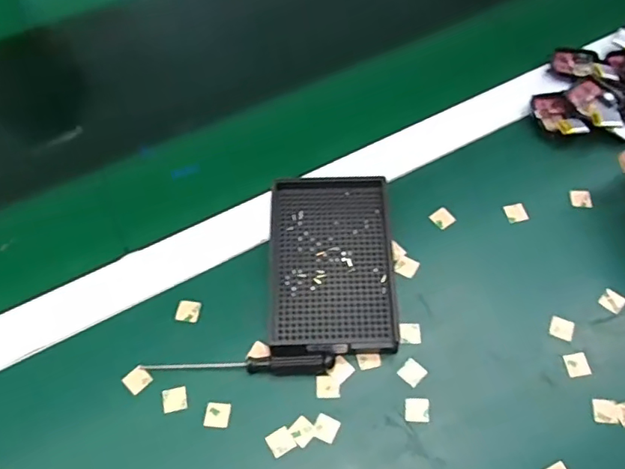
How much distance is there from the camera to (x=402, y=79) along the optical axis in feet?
1.95

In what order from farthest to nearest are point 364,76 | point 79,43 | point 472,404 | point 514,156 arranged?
point 79,43, point 364,76, point 514,156, point 472,404

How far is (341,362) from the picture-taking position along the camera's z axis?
374mm

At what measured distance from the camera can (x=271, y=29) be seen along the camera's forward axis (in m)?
1.21

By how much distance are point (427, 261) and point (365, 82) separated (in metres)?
0.28

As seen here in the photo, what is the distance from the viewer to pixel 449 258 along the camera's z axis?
41.6 cm

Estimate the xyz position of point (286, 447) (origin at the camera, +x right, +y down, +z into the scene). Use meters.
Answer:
(-0.016, 0.139, 0.347)

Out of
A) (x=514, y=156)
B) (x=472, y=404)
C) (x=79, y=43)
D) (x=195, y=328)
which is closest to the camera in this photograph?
(x=472, y=404)

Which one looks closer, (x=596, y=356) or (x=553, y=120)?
(x=596, y=356)

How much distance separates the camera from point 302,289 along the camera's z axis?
389 millimetres

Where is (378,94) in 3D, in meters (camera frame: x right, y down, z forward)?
(0.075, -0.154, 0.615)

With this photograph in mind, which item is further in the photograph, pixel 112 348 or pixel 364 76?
pixel 364 76

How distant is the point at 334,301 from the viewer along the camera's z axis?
1.262 feet

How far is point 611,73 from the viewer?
19.20 inches

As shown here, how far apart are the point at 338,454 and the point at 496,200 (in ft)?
0.78

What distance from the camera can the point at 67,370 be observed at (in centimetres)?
38.0

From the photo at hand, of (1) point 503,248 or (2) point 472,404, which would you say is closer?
(2) point 472,404

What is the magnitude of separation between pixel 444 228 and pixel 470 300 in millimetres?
63

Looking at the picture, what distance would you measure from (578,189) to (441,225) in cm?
11.8

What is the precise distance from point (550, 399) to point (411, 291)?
120 millimetres

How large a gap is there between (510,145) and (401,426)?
0.836ft

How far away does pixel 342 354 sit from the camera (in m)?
0.37

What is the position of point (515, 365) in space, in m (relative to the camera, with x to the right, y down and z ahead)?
(0.142, 0.092, 0.369)
